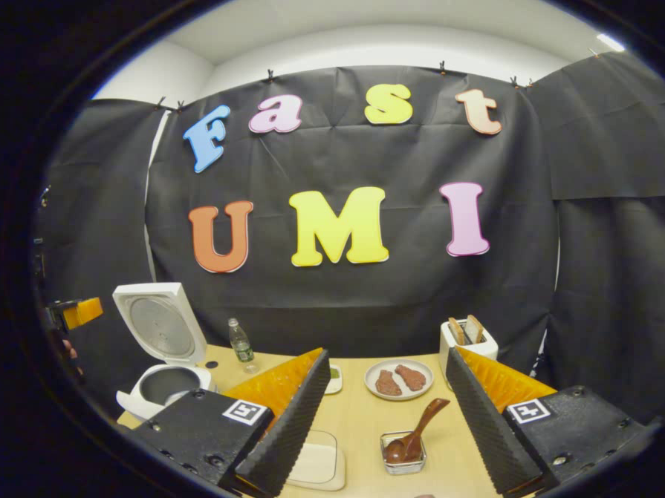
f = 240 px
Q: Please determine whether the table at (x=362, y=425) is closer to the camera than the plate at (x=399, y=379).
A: Yes.
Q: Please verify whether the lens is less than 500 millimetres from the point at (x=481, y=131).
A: No.
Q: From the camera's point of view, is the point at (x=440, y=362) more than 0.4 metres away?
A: Yes.
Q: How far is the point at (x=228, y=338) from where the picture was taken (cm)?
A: 94.0 centimetres.
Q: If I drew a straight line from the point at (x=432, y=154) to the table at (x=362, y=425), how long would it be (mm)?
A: 1058 millimetres.
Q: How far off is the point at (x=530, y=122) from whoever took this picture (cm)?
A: 69.3 centimetres.
